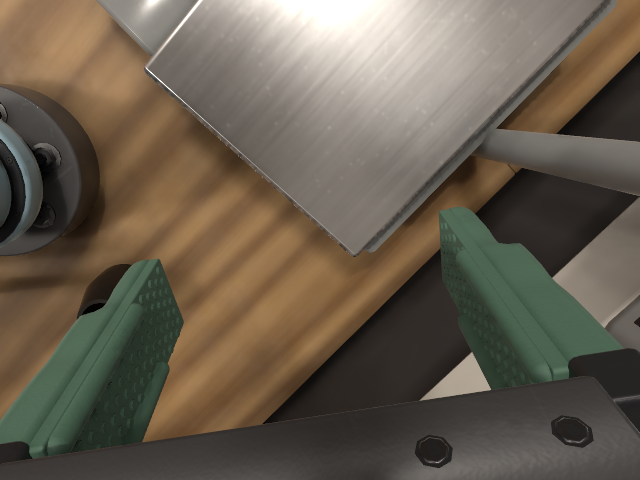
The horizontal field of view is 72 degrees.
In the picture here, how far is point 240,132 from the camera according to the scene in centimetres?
34.6

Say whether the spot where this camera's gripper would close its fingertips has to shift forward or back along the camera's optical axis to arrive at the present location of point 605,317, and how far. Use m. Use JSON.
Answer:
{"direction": "forward", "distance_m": 0.096}

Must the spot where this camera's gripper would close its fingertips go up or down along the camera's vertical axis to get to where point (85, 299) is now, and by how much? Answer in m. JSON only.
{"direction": "down", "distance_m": 0.047}

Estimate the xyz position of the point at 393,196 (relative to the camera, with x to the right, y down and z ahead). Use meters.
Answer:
(0.063, -0.037, 0.373)

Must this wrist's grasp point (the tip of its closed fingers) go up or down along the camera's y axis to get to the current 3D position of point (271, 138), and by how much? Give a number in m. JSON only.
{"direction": "up", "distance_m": 0.092}

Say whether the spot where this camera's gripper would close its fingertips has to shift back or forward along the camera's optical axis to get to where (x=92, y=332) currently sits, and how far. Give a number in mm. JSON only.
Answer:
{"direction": "back", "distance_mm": 40}

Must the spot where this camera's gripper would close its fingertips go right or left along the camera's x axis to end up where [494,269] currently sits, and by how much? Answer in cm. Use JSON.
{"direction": "right", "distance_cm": 4.9}

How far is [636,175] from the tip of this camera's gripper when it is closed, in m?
0.18

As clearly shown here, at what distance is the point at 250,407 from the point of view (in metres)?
0.54

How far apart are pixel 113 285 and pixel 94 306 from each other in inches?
1.52

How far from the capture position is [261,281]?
49.6 cm

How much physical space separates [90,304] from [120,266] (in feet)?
0.21

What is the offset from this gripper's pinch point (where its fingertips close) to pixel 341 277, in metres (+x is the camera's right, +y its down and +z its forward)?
(0.030, 0.033, 0.351)

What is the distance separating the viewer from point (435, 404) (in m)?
0.06

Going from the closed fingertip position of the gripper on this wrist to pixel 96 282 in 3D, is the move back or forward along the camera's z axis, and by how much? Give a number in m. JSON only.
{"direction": "forward", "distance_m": 0.285}

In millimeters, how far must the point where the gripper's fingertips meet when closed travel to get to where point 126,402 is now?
68

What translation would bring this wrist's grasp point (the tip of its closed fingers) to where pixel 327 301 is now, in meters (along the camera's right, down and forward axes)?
(0.014, 0.062, 0.358)

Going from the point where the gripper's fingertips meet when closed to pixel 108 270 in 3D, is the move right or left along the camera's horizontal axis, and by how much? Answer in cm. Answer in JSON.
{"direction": "left", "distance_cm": 21.7}

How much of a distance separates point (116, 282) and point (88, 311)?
3.9cm

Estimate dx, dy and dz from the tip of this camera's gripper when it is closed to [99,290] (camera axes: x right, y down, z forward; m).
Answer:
(-0.209, 0.039, 0.270)
